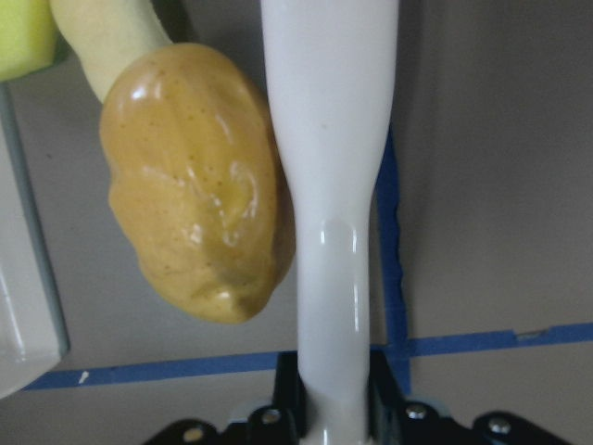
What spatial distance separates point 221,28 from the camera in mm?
167

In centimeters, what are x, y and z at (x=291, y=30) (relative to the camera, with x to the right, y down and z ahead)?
(-0.2, -5.2, 11.4)

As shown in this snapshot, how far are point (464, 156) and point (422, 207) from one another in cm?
2.7

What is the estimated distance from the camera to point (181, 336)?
21.0cm

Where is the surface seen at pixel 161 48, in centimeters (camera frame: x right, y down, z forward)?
(-4.3, -5.5, 13.5)

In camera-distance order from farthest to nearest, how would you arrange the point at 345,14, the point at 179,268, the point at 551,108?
the point at 551,108
the point at 179,268
the point at 345,14

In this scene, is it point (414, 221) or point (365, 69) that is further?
point (414, 221)

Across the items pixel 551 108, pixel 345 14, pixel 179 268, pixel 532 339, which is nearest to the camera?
pixel 345 14

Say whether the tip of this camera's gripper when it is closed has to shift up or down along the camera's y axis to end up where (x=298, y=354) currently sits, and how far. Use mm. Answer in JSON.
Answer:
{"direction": "up", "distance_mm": 18}

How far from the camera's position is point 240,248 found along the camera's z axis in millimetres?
132

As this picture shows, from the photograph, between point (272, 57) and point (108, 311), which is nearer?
point (272, 57)

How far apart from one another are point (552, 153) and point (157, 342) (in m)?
0.197

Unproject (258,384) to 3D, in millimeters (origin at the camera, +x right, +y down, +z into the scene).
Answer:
(-20, 81, 216)

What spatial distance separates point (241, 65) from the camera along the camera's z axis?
17.1 centimetres

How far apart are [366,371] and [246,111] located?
8.8 centimetres

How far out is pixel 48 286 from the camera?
200 mm

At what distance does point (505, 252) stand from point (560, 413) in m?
0.093

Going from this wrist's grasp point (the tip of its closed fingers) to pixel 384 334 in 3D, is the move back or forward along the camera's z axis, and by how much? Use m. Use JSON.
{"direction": "forward", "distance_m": 0.044}

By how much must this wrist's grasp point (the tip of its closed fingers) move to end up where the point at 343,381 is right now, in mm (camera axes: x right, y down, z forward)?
(1, -11, -34)

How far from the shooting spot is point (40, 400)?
0.744ft

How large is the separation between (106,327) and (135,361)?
23 millimetres

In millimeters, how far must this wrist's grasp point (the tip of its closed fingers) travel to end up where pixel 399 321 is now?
56

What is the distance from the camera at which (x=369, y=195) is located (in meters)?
0.126

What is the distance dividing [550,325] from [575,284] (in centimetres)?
2.2

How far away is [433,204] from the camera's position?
18.5 cm

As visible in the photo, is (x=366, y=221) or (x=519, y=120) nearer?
(x=366, y=221)

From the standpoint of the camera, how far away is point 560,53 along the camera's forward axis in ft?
0.540
